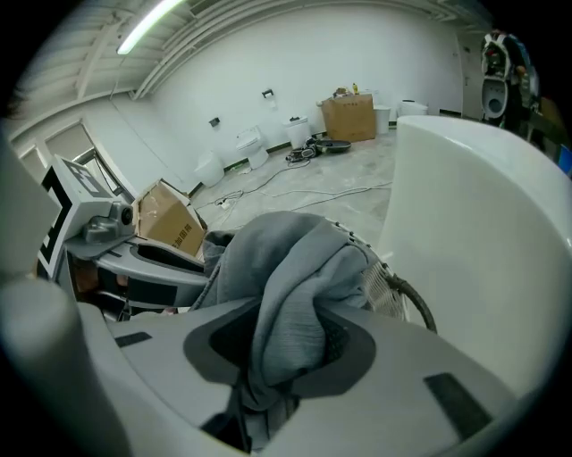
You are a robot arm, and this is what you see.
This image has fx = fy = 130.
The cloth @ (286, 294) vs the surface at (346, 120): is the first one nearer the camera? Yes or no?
Yes
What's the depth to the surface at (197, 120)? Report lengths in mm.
1943 millimeters
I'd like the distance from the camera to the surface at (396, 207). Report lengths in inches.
11.0 inches
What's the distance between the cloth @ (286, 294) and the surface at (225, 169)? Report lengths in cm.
331.7 centimeters
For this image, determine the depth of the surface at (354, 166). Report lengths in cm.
114.0 centimeters
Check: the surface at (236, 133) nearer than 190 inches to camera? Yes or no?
Yes
